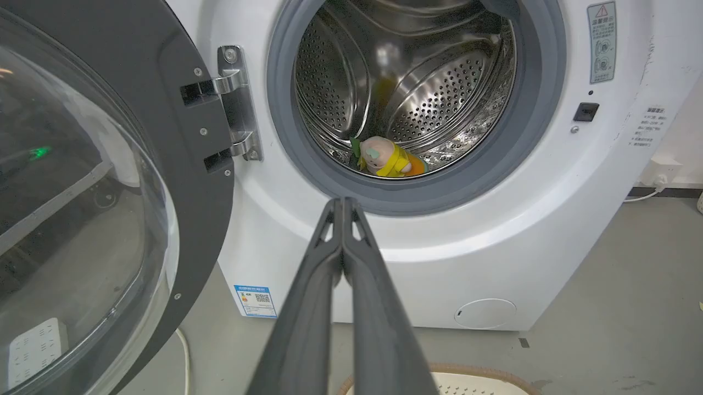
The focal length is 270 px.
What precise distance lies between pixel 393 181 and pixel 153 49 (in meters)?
0.362

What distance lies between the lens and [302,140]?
35.8 cm

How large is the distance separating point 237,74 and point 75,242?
0.744 feet

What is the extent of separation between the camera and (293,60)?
296 millimetres

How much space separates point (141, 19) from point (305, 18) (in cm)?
14.3

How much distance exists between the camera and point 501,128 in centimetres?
36.5

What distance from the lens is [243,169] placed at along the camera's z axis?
0.375m

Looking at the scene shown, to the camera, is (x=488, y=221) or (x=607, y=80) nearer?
(x=607, y=80)

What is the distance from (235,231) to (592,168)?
0.508 meters

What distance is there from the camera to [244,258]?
18.28 inches

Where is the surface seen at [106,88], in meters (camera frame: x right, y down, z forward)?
(-0.185, -0.079, 0.200)

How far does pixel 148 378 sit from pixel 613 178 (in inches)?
33.30

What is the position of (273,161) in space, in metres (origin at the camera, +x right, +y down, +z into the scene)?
(-0.104, -0.041, 0.374)

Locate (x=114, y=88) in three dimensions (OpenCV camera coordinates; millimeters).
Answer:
(-182, -81, 203)

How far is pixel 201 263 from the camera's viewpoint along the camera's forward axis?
1.059ft

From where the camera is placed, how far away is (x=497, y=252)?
412 millimetres

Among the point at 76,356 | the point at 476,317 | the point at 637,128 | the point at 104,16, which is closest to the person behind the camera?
the point at 104,16

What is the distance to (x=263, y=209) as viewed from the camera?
0.399 m

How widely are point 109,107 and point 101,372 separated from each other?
0.682ft

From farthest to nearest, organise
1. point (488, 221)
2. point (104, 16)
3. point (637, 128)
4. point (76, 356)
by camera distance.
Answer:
point (488, 221) → point (637, 128) → point (76, 356) → point (104, 16)

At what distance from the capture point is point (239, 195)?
386 mm

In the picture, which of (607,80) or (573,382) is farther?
(573,382)
